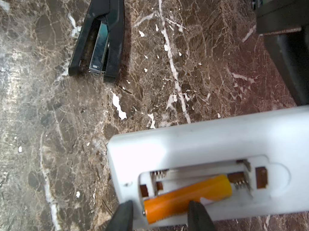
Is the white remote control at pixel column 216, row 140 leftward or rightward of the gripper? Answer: right
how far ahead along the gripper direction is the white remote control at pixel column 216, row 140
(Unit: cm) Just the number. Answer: 1.2
